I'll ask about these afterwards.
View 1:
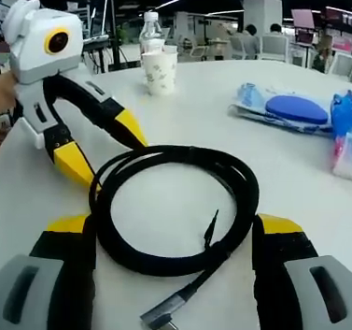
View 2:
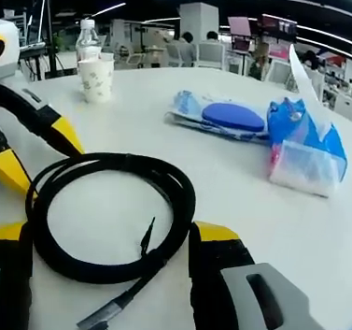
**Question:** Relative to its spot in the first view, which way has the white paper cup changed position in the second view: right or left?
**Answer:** left

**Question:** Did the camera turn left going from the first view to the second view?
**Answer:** no

